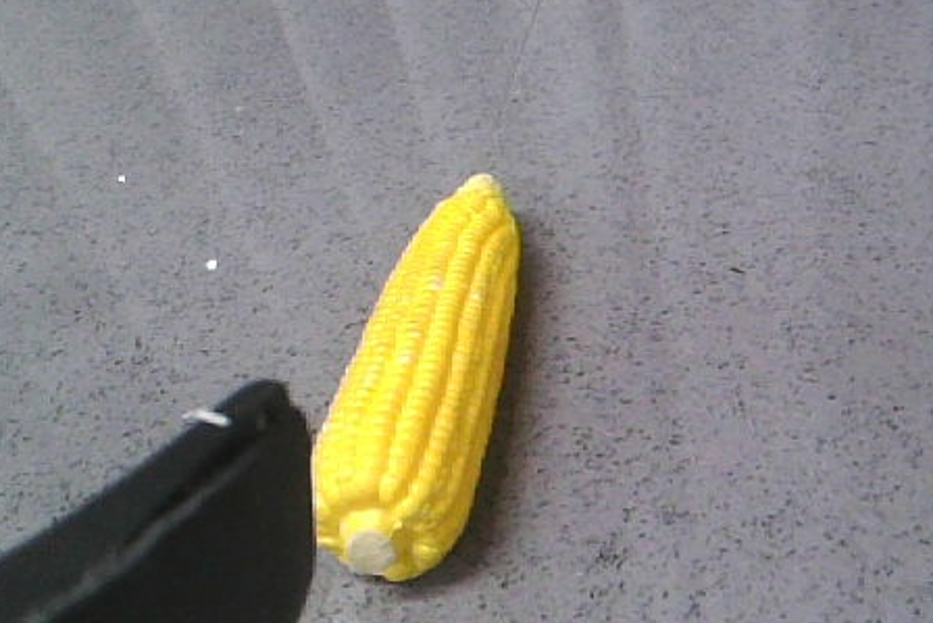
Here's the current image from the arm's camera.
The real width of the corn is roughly 4.6 cm.
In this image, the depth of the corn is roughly 28.6 cm.
